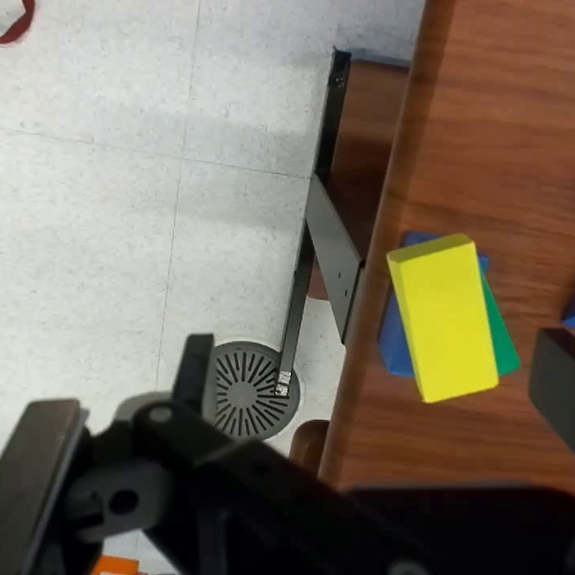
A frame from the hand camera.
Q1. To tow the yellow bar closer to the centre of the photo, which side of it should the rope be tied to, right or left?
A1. left

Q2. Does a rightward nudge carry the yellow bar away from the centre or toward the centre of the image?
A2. away from the centre

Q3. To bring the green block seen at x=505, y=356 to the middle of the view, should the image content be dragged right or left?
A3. left

